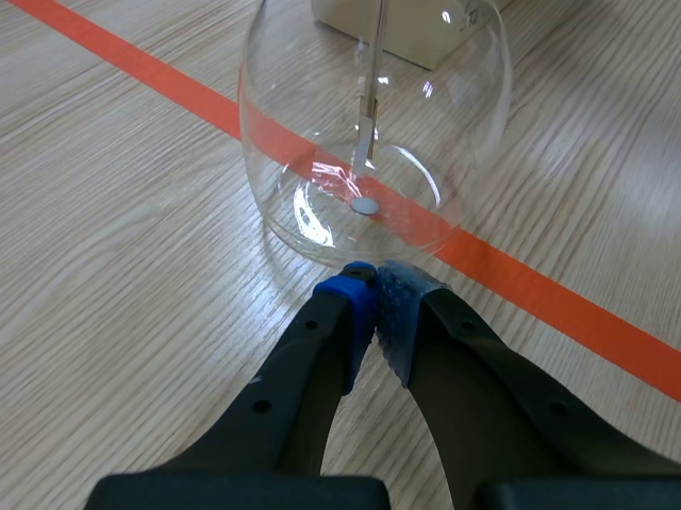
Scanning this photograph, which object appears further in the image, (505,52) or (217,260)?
(505,52)

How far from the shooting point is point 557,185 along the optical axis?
201 millimetres

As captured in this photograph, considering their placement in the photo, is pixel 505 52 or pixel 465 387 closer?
pixel 465 387

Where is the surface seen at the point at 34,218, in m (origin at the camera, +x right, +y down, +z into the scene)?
(-0.137, -0.020, 0.183)

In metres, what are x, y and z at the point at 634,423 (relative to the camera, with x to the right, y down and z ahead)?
(0.101, 0.056, 0.144)

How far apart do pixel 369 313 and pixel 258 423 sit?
58mm

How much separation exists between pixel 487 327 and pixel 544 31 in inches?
10.47

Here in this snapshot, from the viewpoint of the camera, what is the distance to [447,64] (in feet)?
0.816

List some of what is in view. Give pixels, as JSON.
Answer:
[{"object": "round clear glass flask", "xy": [372, 137]}, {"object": "thin metal rod", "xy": [375, 74]}]

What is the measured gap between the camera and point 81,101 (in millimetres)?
224

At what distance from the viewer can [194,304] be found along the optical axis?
0.163m

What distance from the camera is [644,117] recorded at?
22.9cm

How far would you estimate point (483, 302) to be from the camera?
16.7 cm

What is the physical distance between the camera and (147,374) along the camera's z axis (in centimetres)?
14.9

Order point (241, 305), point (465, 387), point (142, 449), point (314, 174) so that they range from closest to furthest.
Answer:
point (465, 387)
point (142, 449)
point (241, 305)
point (314, 174)

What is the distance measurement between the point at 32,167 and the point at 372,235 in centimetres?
16.6

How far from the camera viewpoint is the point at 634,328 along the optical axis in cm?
16.3

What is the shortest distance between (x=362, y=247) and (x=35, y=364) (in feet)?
0.426
